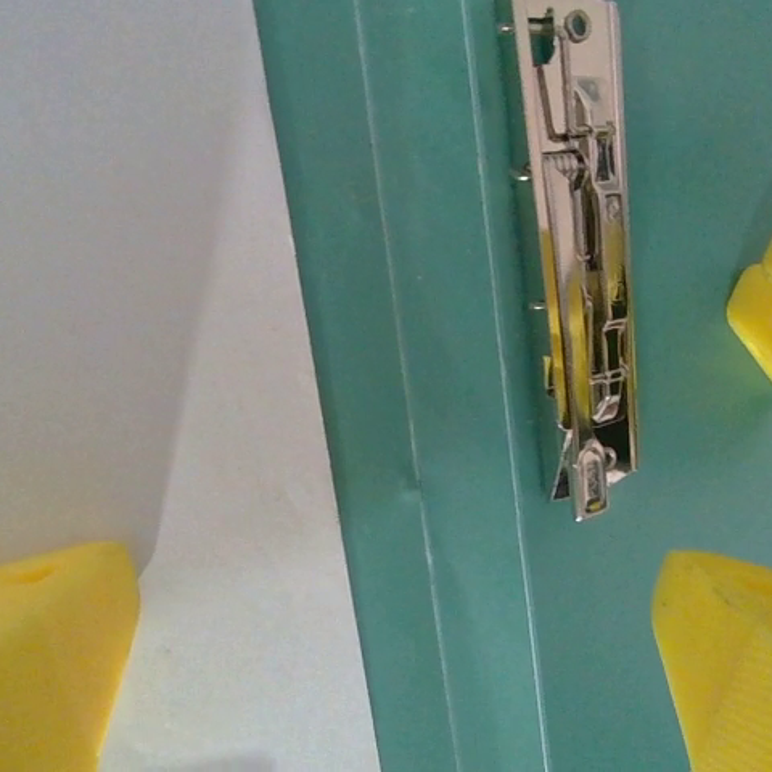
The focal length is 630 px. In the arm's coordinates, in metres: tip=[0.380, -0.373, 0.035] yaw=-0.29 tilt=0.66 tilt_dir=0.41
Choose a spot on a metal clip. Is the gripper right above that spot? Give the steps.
Metal clip: at (570, 39)
Spot straight below the gripper: (347, 543)
Gap right in the image ≈ 0.043 m
Gap up in the image ≈ 0.090 m
Image right, in the arm's axes = (cos(yaw), sin(yaw)) = (cos(-0.29), sin(-0.29)) = (0.958, -0.286)
Image up, in the arm's axes = (-sin(yaw), cos(yaw)) = (0.286, 0.958)
Move = gap right × image right + gap up × image up = 0.043 × (0.958, -0.286) + 0.090 × (0.286, 0.958) = (0.067, 0.074) m
Goal = tip + move = (0.380, -0.373) + (0.067, 0.074) = (0.447, -0.299) m
Distance to move = √(0.067² + 0.074²) = 0.100 m
Lined up (within 0.02 m)? 0.100 ≥ 0.02, so no
